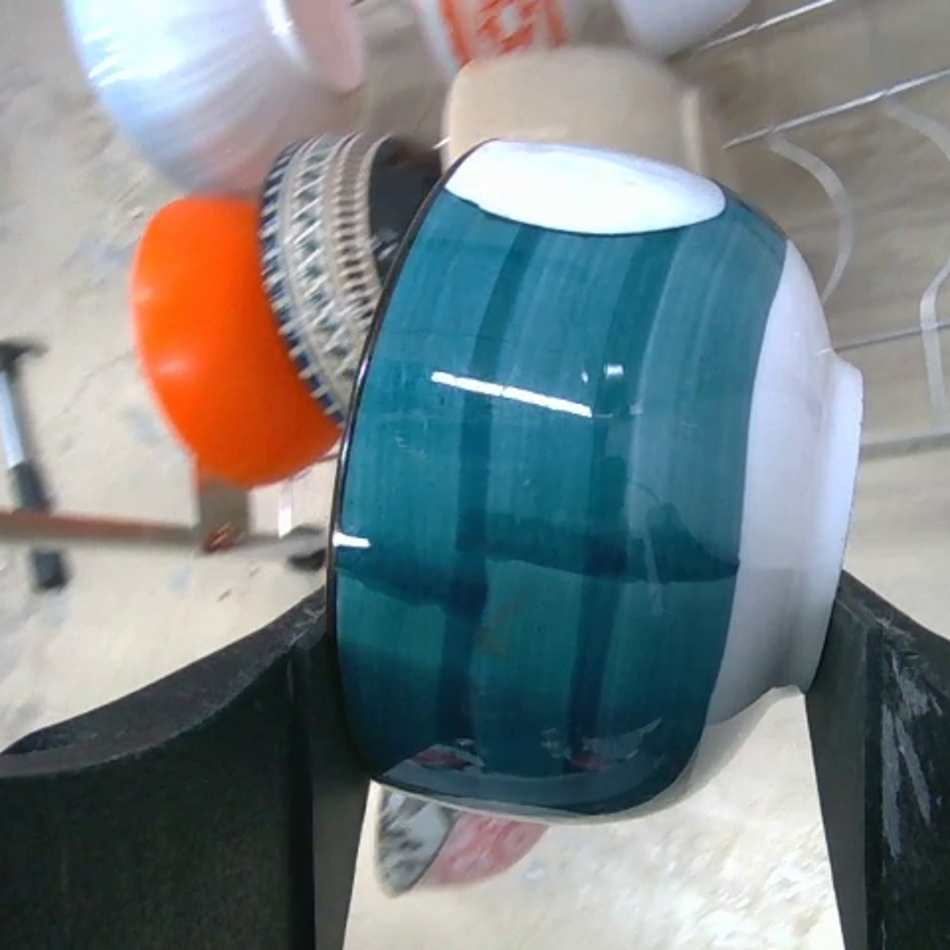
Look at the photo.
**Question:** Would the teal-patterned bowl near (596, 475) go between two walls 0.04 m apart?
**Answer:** no

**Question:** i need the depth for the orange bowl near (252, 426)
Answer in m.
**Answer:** 0.303 m

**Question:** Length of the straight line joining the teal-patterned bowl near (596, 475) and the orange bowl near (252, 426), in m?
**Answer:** 0.241 m

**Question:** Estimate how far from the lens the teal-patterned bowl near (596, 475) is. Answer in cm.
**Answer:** 9.8 cm

